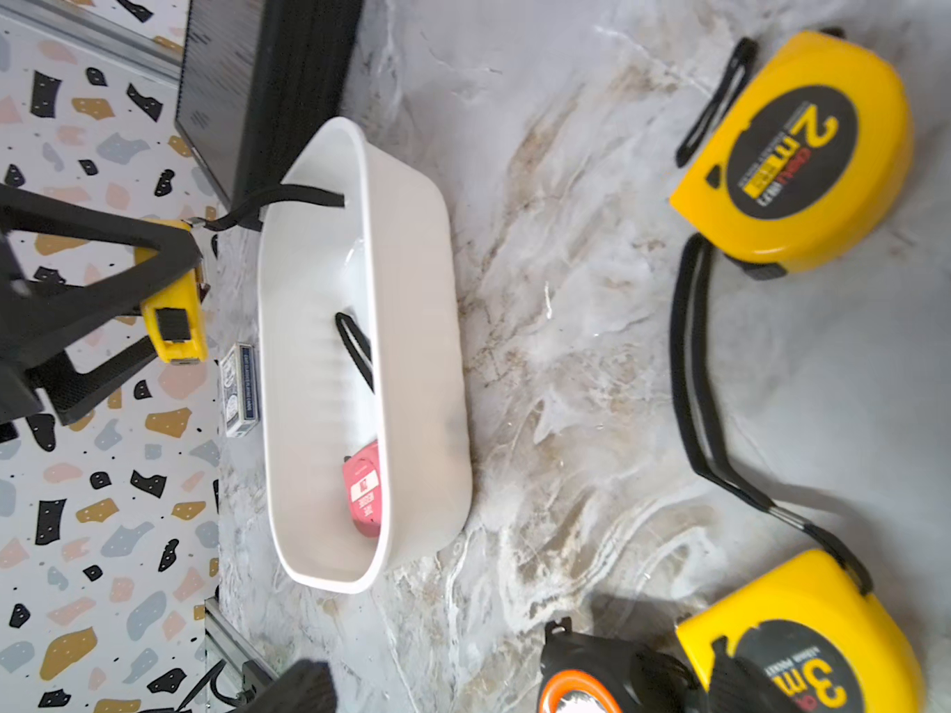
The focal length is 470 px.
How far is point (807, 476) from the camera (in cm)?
15.6
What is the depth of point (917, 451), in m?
0.136
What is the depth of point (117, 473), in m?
0.634
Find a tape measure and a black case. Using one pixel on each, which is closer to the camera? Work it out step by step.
Tape measure: at (795, 178), depth ~ 13.5 cm
Black case: at (266, 50), depth ~ 34.6 cm
Compare the depths: 13.5 < 34.6
Closer to the camera: tape measure
